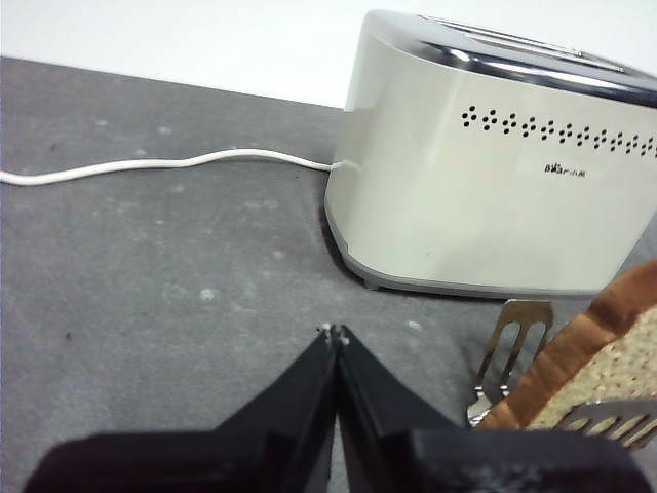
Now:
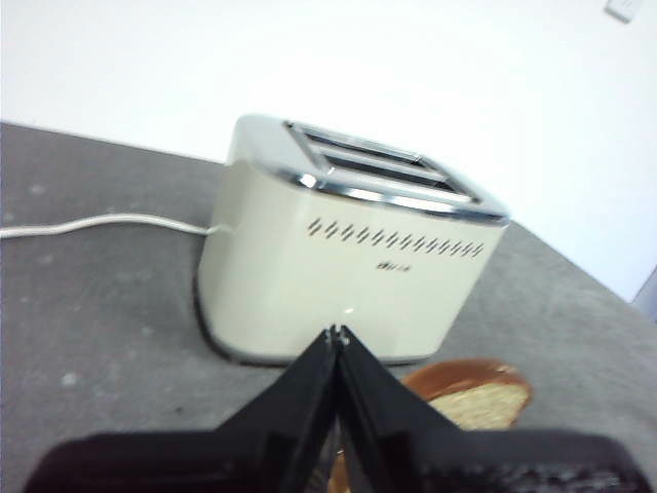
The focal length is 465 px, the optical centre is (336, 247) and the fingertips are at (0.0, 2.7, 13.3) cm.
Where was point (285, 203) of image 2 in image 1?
[433, 87]
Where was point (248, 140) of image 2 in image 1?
[383, 24]
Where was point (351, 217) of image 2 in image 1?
[513, 103]
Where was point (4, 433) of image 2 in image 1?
[146, 339]
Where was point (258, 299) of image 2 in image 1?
[399, 212]
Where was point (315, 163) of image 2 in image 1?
[465, 40]
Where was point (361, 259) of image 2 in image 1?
[525, 160]
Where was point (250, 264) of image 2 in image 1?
[390, 170]
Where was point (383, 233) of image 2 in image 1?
[553, 124]
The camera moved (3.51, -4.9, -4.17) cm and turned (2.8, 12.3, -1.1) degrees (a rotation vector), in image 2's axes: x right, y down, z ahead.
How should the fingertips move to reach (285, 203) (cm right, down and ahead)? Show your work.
In image 1: (433, 87)
Lens distortion: small
Without the rotation = (433, 87) rotated by (-2.8, -12.3, 1.1) degrees = (334, 116)
Parallax in y = 116 − 203 = -87 px
Pixels from centre = 116 − 247 = -131 px
Depth = (focal length × move down − pixels from centre × move ahead) / parallax = (465 × (-4.9) − (-131) × (-4.17)) / (-87) = (-2278.5 − 546.27) / (-87) = -2824.77 / (-87) = 32.5 cm
Right of the camera = (x − centre x) × depth / focal length = (285 − 336) × 32.5 / 465 = -3.6 cm
Down from the camera = (y − centre y) × depth / focal length = (203 − 247) × 32.5 / 465 = -3.1 cm
Offset = (right, down, depth) − fingertips = (-3.6, -3.1, 32.5) − (0.0, 2.7, 13.3) = (-3.6, -5.8, 19.2) cm
Would closing now pinch that exact spot? no
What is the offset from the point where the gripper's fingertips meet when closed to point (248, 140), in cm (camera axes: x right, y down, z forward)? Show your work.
In image 1: (383, 24)
Lens distortion: small
Without the rotation = (383, 24) rotated by (-2.8, -12.3, 1.1) degrees = (287, 51)
Parallax in y = 51 − 140 = -89 px
Pixels from centre = 51 − 247 = -196 px
Depth = (focal length × move down − pixels from centre × move ahead) / parallax = (465 × (-4.9) − (-196) × (-4.17)) / (-89) = (-2278.5 − 817.32) / (-89) = -3095.82 / (-89) = 34.8 cm
Right of the camera = (x − centre x) × depth / focal length = (248 − 336) × 34.8 / 465 = -6.6 cm
Down from the camera = (y − centre y) × depth / focal length = (140 − 247) × 34.8 / 465 = -8.0 cm
Offset = (right, down, depth) − fingertips = (-6.6, -8.0, 34.8) − (0.0, 2.7, 13.3) = (-6.6, -10.7, 21.5) cm
Would closing now pinch that exact spot? no
